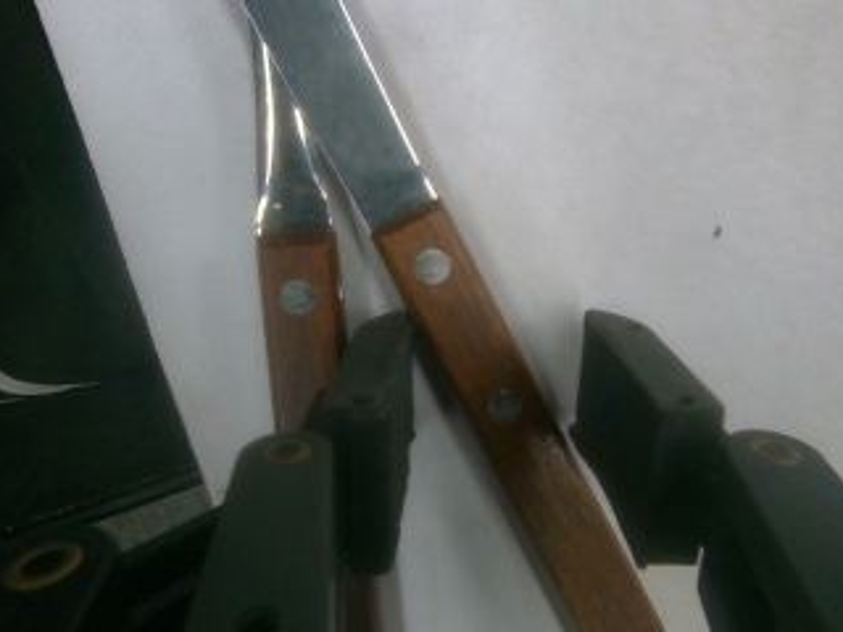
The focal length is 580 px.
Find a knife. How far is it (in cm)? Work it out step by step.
Pixel: (306, 30)
Opposite edges: (425, 328), (491, 293)
Apparent size = sqrt((491 - 425)^2 + (328 - 293)^2) = 75 px
Actual size: about 1.3 cm
Depth = focal length * actual size / apparent size = 580 * 1.3 / 75 = 10.1 cm
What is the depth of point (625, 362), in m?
0.078
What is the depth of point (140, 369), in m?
0.236
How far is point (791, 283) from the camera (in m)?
0.115
